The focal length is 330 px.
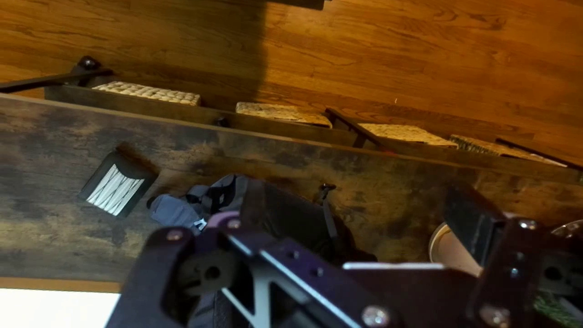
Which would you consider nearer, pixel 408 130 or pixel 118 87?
pixel 118 87

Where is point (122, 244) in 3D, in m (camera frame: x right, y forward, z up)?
(-0.342, 0.669, -0.159)

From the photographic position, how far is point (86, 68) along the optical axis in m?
1.20

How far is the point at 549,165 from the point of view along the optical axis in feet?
3.98

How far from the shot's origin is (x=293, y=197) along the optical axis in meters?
0.65

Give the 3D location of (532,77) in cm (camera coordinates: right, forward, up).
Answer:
(114.4, 160.3, 41.9)

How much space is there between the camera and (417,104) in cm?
153.7

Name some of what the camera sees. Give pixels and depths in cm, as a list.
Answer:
- desk (41, 151): 58.8 cm

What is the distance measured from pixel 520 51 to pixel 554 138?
53.7 centimetres

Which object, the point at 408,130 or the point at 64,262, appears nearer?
the point at 64,262

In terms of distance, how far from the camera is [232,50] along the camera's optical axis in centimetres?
131.6

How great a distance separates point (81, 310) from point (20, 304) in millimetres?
109

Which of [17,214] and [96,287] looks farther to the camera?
[96,287]

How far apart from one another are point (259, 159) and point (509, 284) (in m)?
0.59

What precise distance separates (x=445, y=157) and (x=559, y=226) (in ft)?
1.20

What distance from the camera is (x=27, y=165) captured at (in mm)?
592

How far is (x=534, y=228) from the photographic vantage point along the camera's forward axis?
0.375 feet

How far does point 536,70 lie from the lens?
1594 millimetres
